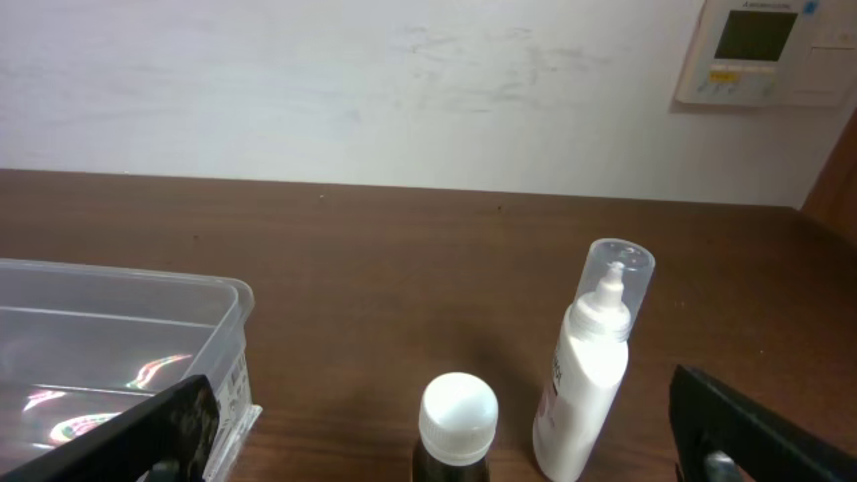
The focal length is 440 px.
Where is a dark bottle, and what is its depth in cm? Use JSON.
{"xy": [457, 410], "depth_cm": 16.1}
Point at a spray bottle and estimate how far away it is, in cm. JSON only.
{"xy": [588, 362], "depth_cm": 21.0}
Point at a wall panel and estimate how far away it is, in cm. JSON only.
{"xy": [763, 48], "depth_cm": 54.9}
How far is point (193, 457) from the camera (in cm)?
8.0
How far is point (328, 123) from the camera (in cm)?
60.4
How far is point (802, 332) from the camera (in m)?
0.39
